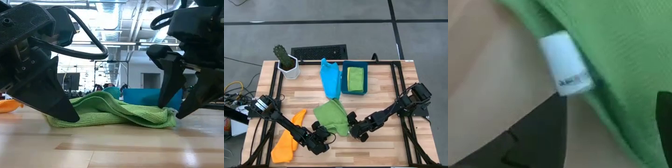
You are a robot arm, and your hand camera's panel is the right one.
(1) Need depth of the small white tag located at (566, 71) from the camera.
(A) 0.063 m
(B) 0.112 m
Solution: B
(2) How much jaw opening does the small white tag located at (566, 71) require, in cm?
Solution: 1.2 cm.
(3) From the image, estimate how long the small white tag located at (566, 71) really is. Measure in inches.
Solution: 0.9 in.
